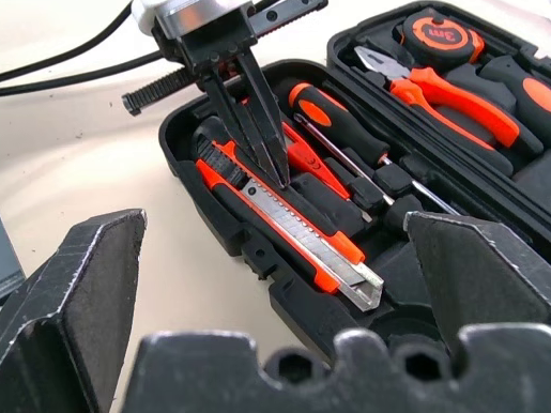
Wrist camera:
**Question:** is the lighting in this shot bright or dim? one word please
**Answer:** bright

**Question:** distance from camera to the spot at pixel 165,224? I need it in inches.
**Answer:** Relative to the camera, the spot at pixel 165,224 sits at a depth of 10.3 inches.

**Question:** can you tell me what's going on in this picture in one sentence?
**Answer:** a black robot gripper is reaching into an open black tool case filled with orange and black hand tools on a pale surface.

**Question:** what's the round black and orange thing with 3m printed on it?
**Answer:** a tape measure

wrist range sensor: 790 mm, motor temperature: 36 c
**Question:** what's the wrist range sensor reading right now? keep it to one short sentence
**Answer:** the wrist range sensor reads 790 mm.

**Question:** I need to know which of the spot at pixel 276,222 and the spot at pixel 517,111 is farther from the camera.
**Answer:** Given the spot at pixel 276,222 and the spot at pixel 517,111, the farther one from the lens is the spot at pixel 517,111.

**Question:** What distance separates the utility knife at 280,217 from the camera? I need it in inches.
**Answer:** Looking through the camera, the utility knife at 280,217 is about 9.7 inches away.

